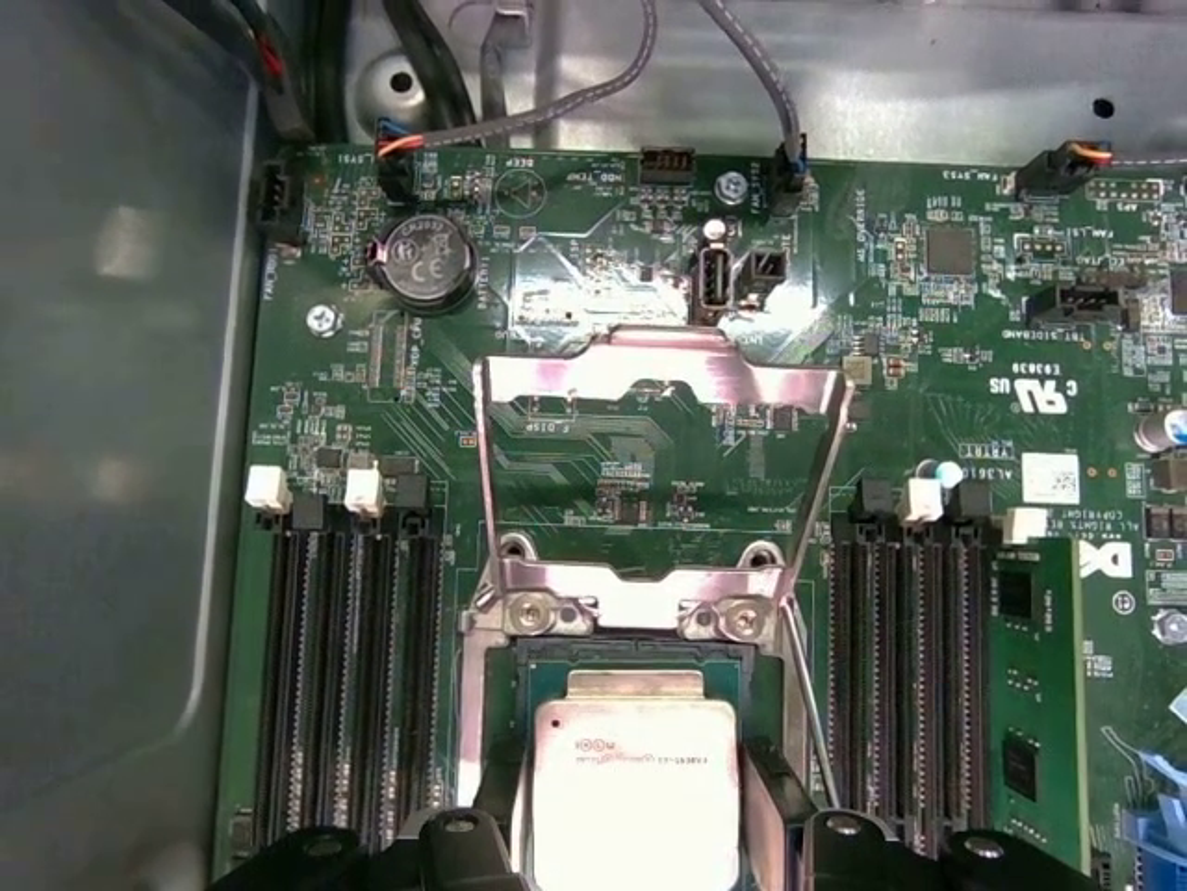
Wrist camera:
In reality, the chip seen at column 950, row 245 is 1.1 cm wide.
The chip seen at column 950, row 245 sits 17.2 cm from the camera.
